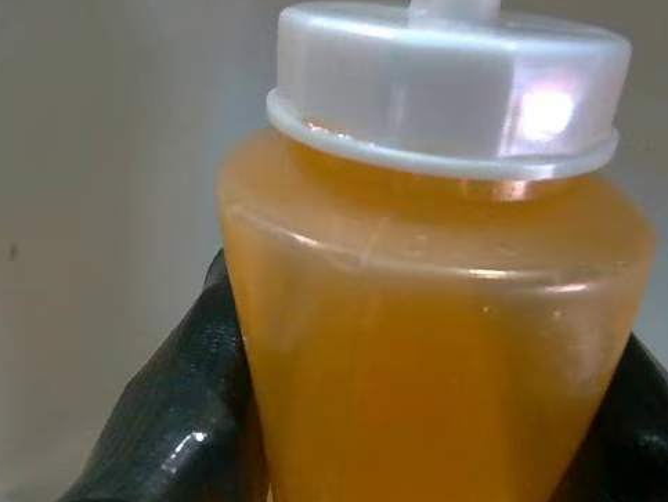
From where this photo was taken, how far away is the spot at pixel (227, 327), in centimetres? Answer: 6.4
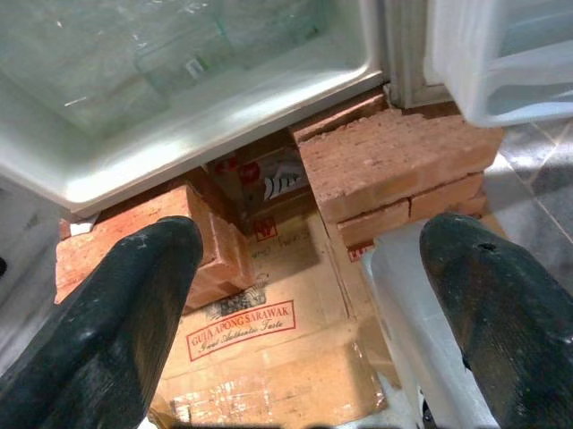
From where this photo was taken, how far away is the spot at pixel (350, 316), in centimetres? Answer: 51.7
